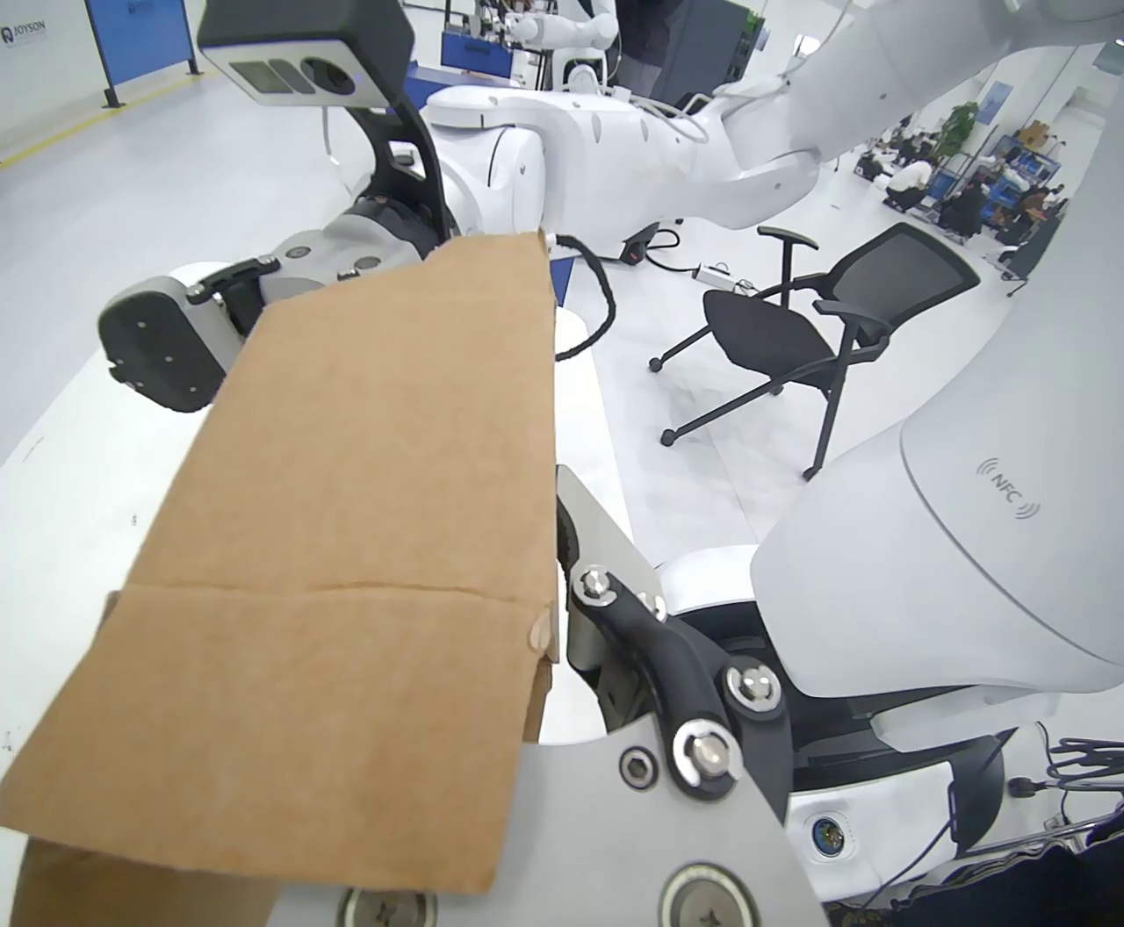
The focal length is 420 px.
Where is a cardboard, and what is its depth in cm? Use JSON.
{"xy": [302, 693], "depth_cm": 5.5}
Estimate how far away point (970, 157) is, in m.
3.920
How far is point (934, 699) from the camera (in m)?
0.288
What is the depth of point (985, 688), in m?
0.265
